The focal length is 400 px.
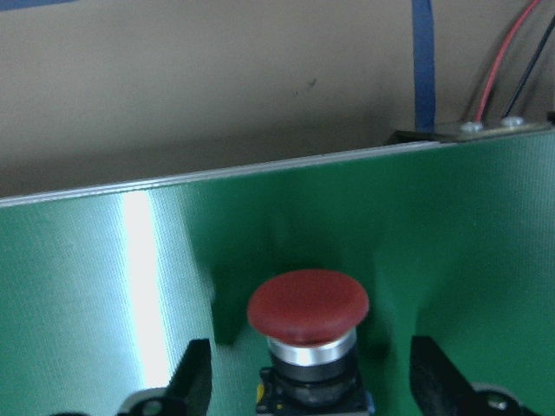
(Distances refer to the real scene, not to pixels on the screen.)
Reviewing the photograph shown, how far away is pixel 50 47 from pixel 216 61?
0.08 m

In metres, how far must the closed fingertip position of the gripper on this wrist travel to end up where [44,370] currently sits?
0.11

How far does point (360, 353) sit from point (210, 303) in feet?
0.20

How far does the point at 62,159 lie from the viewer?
8.37 inches

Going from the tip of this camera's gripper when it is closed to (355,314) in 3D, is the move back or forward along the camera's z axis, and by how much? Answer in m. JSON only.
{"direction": "back", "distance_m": 0.032}

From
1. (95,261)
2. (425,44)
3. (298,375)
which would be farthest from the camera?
(425,44)

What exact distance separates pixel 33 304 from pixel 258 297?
3.60 inches

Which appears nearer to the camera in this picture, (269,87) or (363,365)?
(363,365)

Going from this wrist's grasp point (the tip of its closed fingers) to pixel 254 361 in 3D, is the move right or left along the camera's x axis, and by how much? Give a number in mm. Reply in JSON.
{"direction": "left", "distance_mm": 22}

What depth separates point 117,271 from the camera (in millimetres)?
153

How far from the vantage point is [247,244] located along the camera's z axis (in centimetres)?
14.9

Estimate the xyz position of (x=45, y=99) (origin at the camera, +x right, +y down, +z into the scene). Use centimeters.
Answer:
(-12.0, -5.6, 20.6)

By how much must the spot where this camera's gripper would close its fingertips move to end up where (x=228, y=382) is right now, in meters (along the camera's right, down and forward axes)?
(-0.032, 0.013, 0.002)

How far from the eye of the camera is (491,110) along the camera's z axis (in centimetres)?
20.3

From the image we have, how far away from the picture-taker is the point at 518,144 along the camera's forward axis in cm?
13.8

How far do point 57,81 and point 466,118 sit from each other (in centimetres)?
20.8

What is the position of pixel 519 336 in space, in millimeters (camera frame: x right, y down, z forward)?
(93, 50, 155)

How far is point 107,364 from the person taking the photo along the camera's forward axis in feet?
0.53

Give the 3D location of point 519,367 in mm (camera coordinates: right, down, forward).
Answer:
(95, 63, 158)

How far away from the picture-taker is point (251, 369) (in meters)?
0.16

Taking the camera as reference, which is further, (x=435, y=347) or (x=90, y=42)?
(x=90, y=42)

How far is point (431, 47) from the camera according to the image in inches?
7.76

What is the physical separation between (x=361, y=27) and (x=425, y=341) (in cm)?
14.6

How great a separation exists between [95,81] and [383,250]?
0.16 metres

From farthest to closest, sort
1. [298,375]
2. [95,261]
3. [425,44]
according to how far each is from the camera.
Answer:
[425,44] → [95,261] → [298,375]

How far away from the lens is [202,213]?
0.15m

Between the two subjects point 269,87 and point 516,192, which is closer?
point 516,192
